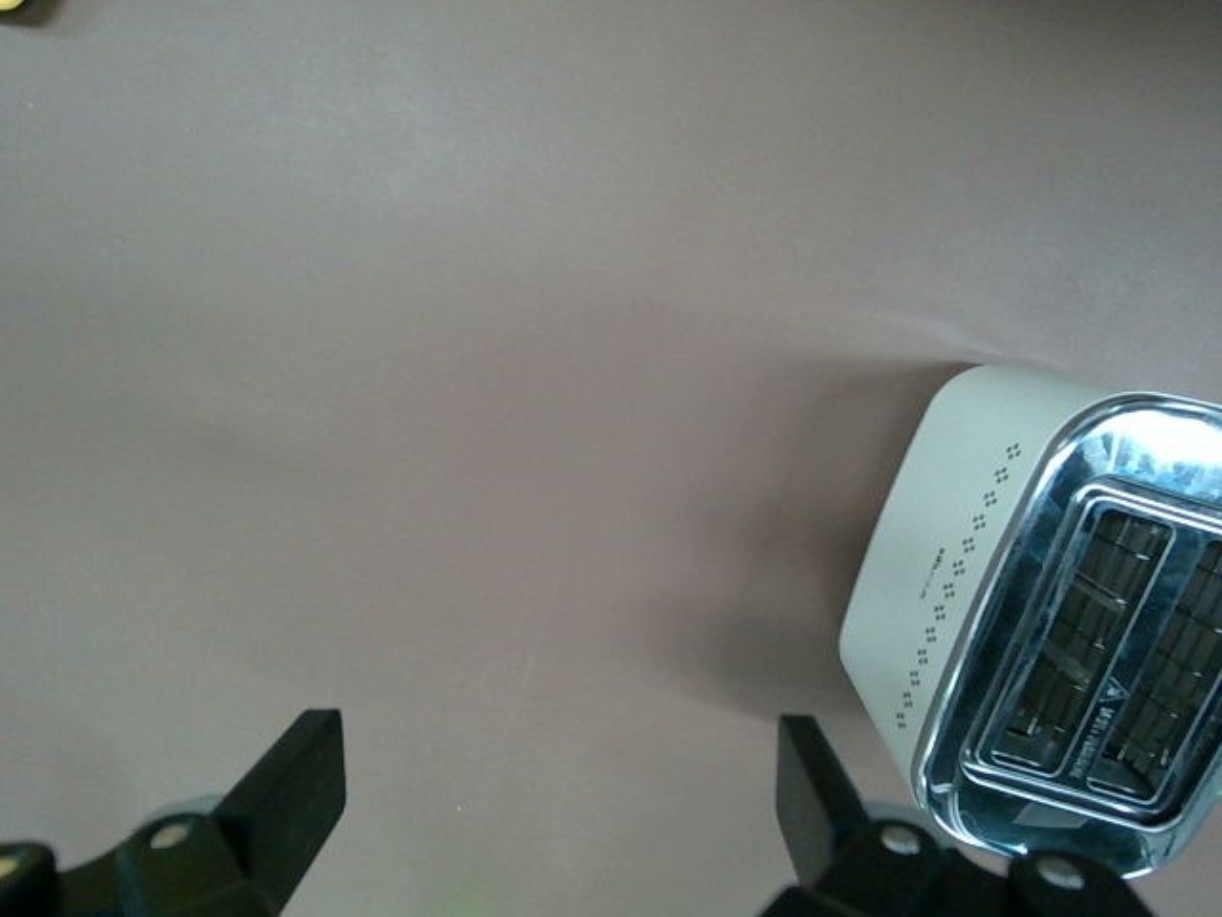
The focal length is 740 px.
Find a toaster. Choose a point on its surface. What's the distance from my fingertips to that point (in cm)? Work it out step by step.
Where the fingertips would meet: at (567, 730), depth ≈ 16.4 cm
Toaster: at (1033, 631), depth ≈ 35.9 cm
Forward = object depth - fingertip depth = 35.9 - 16.4 = 19.5 cm
Right of the fingertips ≈ 21.6 cm
Down from the fingertips ≈ 2.3 cm
Total distance = √(forward² + right² + down²) = √(19.5² + 21.6² + 2.3²) = 29.2 cm
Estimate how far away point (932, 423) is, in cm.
48.0
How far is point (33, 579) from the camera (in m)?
0.565
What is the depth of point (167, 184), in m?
0.499
